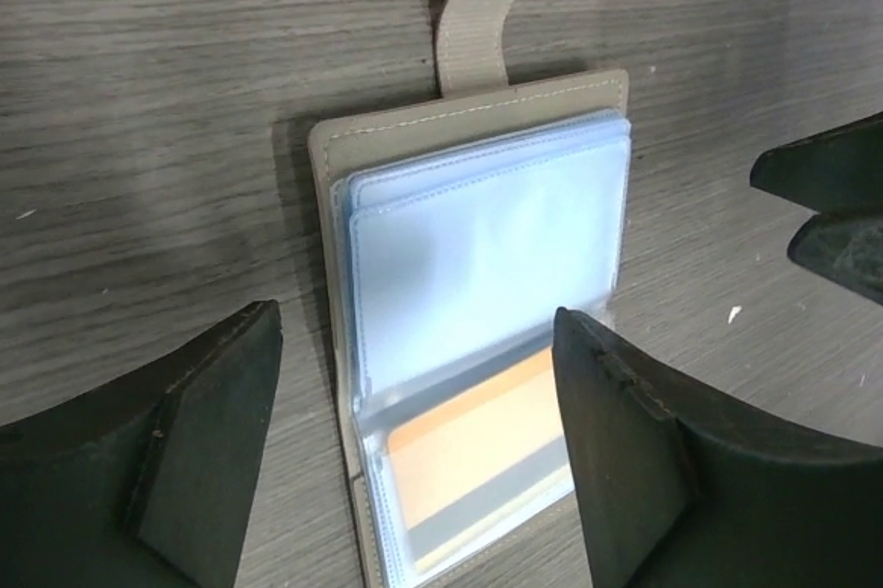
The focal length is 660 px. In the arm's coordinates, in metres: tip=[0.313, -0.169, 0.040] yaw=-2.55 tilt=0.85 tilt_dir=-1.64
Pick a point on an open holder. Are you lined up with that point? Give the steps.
Open holder: pixel (464, 324)
Going straight down, the gripper lands at: (377, 297)
Offset right in the image ≈ 0.029 m
Offset up in the image ≈ -0.014 m
Image right, in the arm's axes = (cos(yaw), sin(yaw)) = (cos(-2.55), sin(-2.55)) = (-0.830, -0.558)
Image up, in the arm's axes = (-sin(yaw), cos(yaw)) = (0.558, -0.830)
Move = offset right × image right + offset up × image up = 0.029 × (-0.830, -0.558) + (-0.014) × (0.558, -0.830) = (-0.032, -0.005) m
Goal = tip + move = (0.313, -0.169) + (-0.032, -0.005) = (0.281, -0.174) m
Distance to move = √((-0.032)² + (-0.005)²) = 0.032 m
Lined up (within 0.02 m)? 0.032 ≥ 0.02, so no
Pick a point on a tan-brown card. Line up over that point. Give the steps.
Tan-brown card: pixel (481, 445)
Going straight down, the gripper lands at: (377, 297)
Offset right in the image ≈ 0.039 m
Offset up in the image ≈ -0.056 m
Image right, in the arm's axes = (cos(yaw), sin(yaw)) = (cos(-2.55), sin(-2.55)) = (-0.830, -0.558)
Image up, in the arm's axes = (-sin(yaw), cos(yaw)) = (0.558, -0.830)
Move = offset right × image right + offset up × image up = 0.039 × (-0.830, -0.558) + (-0.056) × (0.558, -0.830) = (-0.064, 0.025) m
Goal = tip + move = (0.313, -0.169) + (-0.064, 0.025) = (0.249, -0.144) m
Distance to move = √((-0.064)² + 0.025²) = 0.069 m
Already lined up (within 0.02 m)? 0.069 ≥ 0.02, so no
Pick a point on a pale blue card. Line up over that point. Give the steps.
Pale blue card: pixel (481, 248)
Going straight down, the gripper lands at: (377, 297)
Offset right in the image ≈ 0.032 m
Offset up in the image ≈ 0.008 m
Image right, in the arm's axes = (cos(yaw), sin(yaw)) = (cos(-2.55), sin(-2.55)) = (-0.830, -0.558)
Image up, in the arm's axes = (-sin(yaw), cos(yaw)) = (0.558, -0.830)
Move = offset right × image right + offset up × image up = 0.032 × (-0.830, -0.558) + 0.008 × (0.558, -0.830) = (-0.022, -0.024) m
Goal = tip + move = (0.313, -0.169) + (-0.022, -0.024) = (0.291, -0.193) m
Distance to move = √((-0.022)² + (-0.024)²) = 0.033 m
Already lined up (within 0.02 m)? 0.033 ≥ 0.02, so no
